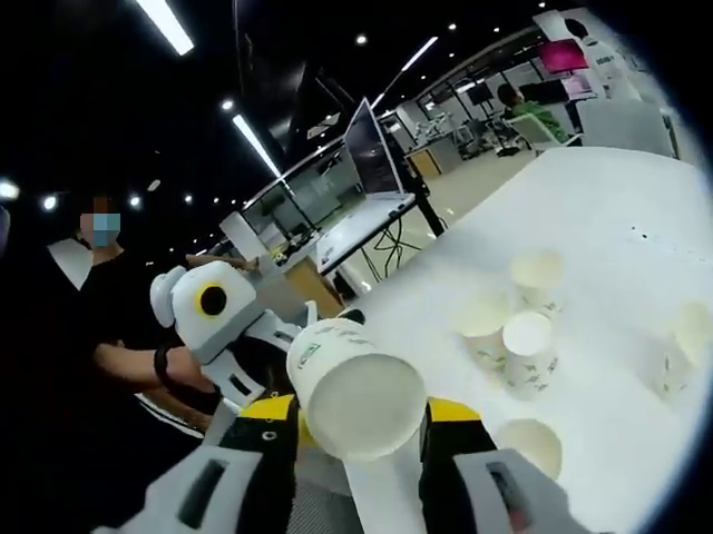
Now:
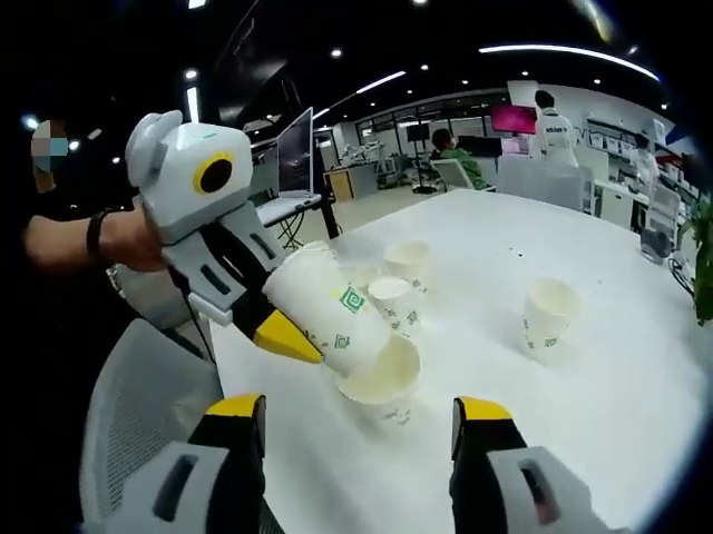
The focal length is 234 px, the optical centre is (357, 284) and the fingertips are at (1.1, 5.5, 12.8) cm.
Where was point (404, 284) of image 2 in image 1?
[542, 325]
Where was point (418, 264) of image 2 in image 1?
[551, 283]
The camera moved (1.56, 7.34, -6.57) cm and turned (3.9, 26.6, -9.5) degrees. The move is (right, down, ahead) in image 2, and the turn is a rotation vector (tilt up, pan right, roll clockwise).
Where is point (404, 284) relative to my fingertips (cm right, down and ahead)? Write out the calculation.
In image 1: (542, 325)
Lens distortion: too large to triangulate
Depth ≈ 28.4 cm
Right of the camera = (x - centre x) * depth / focal length = (404 - 357) * 28.4 / 234 = 5.7 cm
Down from the camera = (y - centre y) * depth / focal length = (284 - 284) * 28.4 / 234 = 0.0 cm
From the fingertips = (right, down, depth) - fingertips = (5.7, 0.0, 28.4) - (1.1, 5.5, 12.8) = (4.6, -5.5, 15.6) cm
Would closing now pinch that exact spot? no
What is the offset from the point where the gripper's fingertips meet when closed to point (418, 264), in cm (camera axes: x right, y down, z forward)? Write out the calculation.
In image 1: (551, 283)
Lens distortion: too large to triangulate
Depth ≈ 33.2 cm
Right of the camera ≈ 8.9 cm
Down from the camera ≈ -3.0 cm
From the fingertips = (right, down, depth) - fingertips = (8.9, -3.0, 33.2) - (1.1, 5.5, 12.8) = (7.8, -8.5, 20.4) cm
Would closing now pinch that exact spot? no
